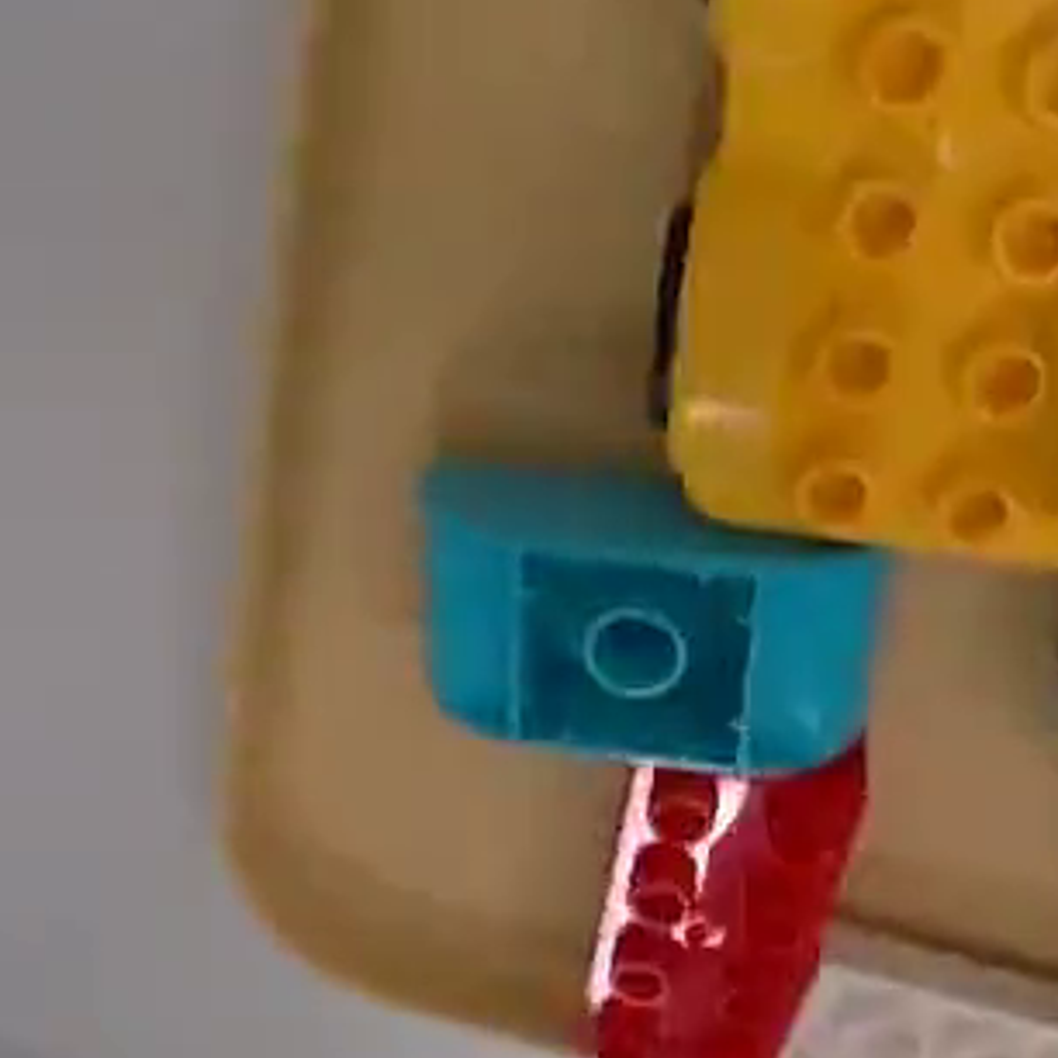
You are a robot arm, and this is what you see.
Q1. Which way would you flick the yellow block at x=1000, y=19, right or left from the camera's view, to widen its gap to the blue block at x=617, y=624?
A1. right

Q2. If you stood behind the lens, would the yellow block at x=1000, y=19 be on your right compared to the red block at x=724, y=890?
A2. yes

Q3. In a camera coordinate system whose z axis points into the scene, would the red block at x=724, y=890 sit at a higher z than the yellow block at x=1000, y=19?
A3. yes

